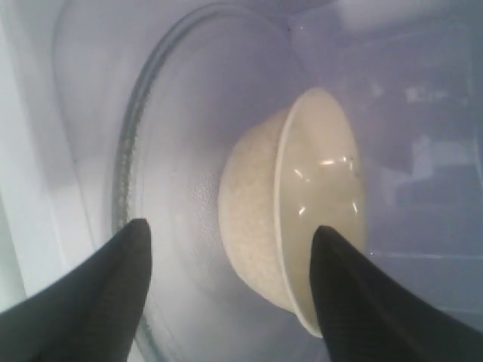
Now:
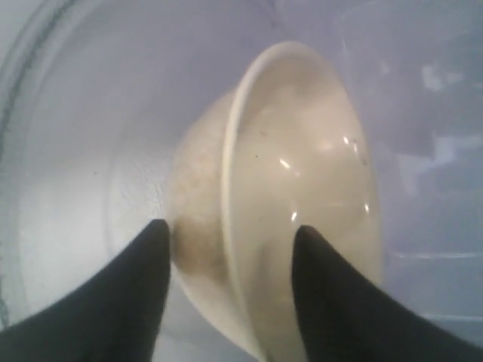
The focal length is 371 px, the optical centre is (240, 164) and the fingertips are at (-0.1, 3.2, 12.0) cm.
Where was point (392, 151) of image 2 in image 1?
[378, 164]
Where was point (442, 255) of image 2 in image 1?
[411, 255]
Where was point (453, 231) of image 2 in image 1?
[421, 235]
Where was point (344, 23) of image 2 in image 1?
[347, 54]
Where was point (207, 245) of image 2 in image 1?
[257, 224]
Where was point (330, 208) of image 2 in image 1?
[332, 209]
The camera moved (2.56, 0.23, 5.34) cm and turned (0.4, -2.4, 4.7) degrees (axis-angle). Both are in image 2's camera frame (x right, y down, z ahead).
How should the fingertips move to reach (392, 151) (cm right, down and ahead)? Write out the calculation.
In image 1: (378, 164)
Lens distortion: small
With the camera's turn undone = (378, 164) rotated by (-0.4, 2.4, -4.7) degrees = (396, 154)
Shift in x = 396 − 392 = 4 px, too small to triangulate
Estimated depth ≈ 30.9 cm
Right of the camera ≈ 12.5 cm
Down from the camera ≈ -1.1 cm
From the fingertips = (right, down, depth) − fingertips = (12.5, -1.1, 30.9) − (-0.1, 3.2, 12.0) = (12.6, -4.3, 18.9) cm
Between the fingers? no
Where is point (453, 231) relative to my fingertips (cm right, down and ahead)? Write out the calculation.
In image 1: (421, 235)
Lens distortion: small
With the camera's turn undone = (421, 235) rotated by (-0.4, 2.4, -4.7) degrees = (446, 223)
Shift in y = 223 − 231 = -8 px, too small to triangulate
Estimated depth ≈ 28.6 cm
Right of the camera ≈ 16.2 cm
Down from the camera ≈ 5.0 cm
From the fingertips = (right, down, depth) − fingertips = (16.2, 5.0, 28.6) − (-0.1, 3.2, 12.0) = (16.3, 1.8, 16.6) cm
Between the fingers? no
